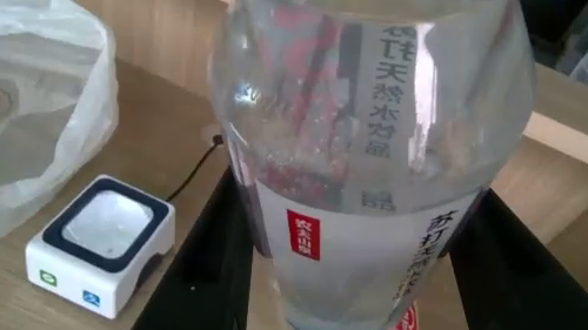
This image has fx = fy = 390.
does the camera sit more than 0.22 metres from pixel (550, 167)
yes

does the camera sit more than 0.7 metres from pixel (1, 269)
no

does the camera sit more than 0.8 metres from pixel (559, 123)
no

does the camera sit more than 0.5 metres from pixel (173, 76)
yes

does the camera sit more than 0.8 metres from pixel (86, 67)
no

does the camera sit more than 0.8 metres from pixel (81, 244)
no

